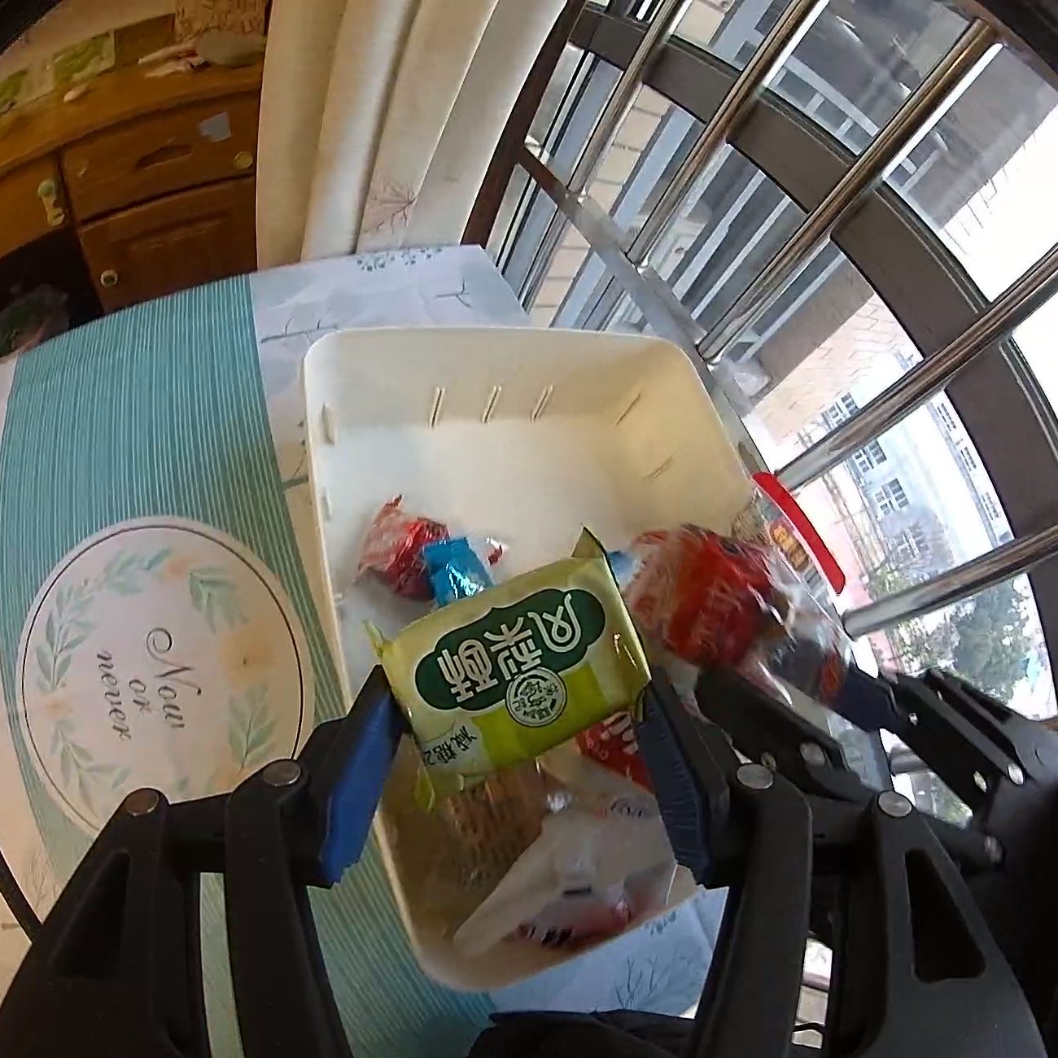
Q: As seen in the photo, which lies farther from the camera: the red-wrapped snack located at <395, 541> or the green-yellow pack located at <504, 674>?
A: Looks like the red-wrapped snack.
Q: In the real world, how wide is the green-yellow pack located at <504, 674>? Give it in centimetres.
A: It measures about 3.8 centimetres.
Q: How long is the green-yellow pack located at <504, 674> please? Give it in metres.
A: Roughly 0.054 metres at its longest.
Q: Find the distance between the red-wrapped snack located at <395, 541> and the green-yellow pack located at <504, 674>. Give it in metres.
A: I'd say 0.169 metres.
